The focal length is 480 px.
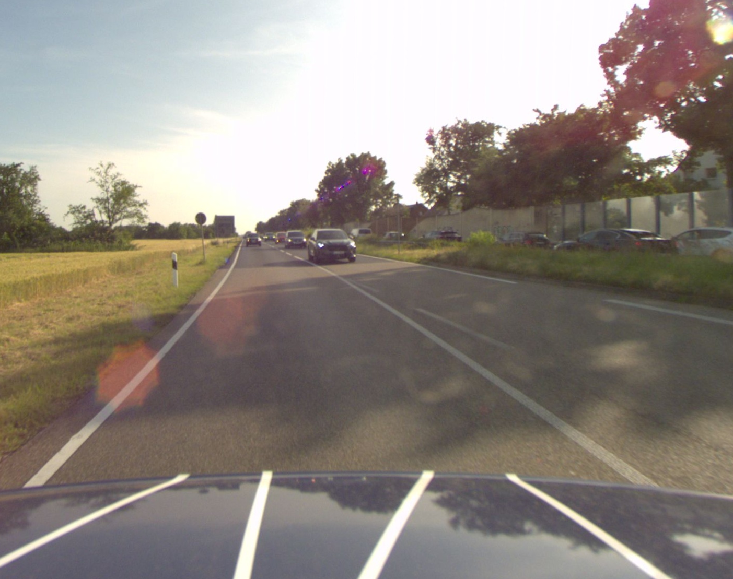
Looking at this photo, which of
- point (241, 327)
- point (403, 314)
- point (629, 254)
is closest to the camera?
point (241, 327)

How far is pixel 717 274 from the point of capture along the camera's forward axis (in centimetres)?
1013

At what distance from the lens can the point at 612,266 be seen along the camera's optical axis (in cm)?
1274

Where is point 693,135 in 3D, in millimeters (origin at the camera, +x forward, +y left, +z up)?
(33246, -19398, 9748)

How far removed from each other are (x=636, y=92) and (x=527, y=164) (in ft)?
53.4

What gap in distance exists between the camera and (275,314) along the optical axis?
30.8ft

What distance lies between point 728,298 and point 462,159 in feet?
184

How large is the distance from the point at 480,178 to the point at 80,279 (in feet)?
141

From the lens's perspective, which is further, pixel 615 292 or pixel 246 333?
pixel 615 292

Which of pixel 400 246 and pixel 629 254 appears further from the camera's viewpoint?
pixel 400 246

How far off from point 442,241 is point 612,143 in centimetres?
2065

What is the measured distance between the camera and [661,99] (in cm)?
3061

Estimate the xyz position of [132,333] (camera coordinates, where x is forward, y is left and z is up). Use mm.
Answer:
(7536, 3978, -778)

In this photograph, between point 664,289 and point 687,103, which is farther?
point 687,103

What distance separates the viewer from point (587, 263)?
43.7ft

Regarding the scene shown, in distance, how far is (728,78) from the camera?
26.1 metres

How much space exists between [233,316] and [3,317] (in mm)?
5799

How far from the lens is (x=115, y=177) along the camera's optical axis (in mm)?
39322

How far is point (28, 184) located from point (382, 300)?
37.2 m

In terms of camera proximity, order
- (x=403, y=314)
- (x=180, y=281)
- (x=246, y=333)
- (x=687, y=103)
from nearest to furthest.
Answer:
(x=246, y=333) → (x=403, y=314) → (x=180, y=281) → (x=687, y=103)

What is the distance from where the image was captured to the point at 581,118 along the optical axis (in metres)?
41.8

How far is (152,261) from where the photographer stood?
25824 mm

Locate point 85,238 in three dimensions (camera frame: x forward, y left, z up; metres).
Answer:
(36.19, 23.88, 4.10)
